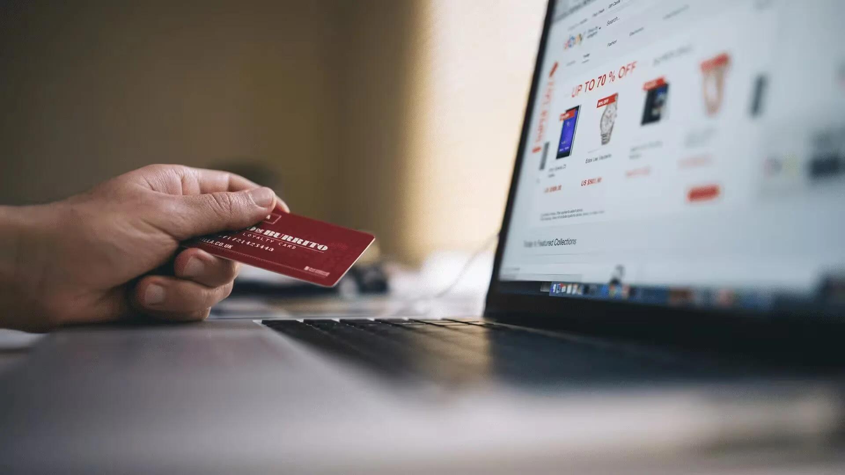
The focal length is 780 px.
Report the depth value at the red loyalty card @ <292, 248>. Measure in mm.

The red loyalty card @ <292, 248> sits about 358 millimeters away.

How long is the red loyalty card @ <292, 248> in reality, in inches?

I make the red loyalty card @ <292, 248> about 3.3 inches.

